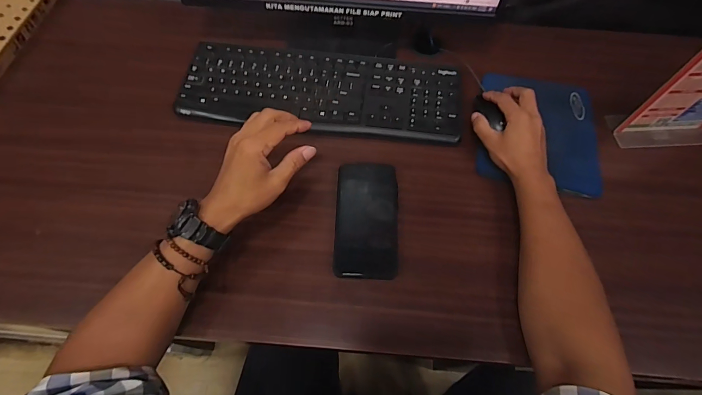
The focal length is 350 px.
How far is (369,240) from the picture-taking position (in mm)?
446

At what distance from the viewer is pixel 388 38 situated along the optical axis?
62.5 cm

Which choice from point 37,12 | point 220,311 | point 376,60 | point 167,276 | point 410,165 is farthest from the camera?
point 37,12

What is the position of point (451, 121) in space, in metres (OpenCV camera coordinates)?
(0.153, -0.116, 0.521)

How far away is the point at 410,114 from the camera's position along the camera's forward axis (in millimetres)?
523

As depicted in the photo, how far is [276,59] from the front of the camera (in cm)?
56.9

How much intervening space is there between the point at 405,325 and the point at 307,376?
1.133ft

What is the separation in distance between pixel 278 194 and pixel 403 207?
17.5 centimetres

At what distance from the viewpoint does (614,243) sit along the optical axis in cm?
50.5

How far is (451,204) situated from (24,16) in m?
0.803

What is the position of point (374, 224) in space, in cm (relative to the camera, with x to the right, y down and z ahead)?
(3.1, 3.5, 45.3)

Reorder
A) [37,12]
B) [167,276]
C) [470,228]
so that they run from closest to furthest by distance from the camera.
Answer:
1. [167,276]
2. [470,228]
3. [37,12]

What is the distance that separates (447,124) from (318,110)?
0.196m

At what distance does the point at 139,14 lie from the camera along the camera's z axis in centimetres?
65.9

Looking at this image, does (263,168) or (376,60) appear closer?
(263,168)

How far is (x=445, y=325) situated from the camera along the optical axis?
406mm

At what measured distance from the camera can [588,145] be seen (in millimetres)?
522

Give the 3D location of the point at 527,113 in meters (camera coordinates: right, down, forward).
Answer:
(0.237, -0.112, 0.461)

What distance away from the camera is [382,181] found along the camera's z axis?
481 mm

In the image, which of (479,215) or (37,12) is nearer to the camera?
(479,215)

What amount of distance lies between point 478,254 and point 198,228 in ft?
1.094

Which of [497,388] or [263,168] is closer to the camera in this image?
[263,168]

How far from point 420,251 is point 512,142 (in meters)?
0.192
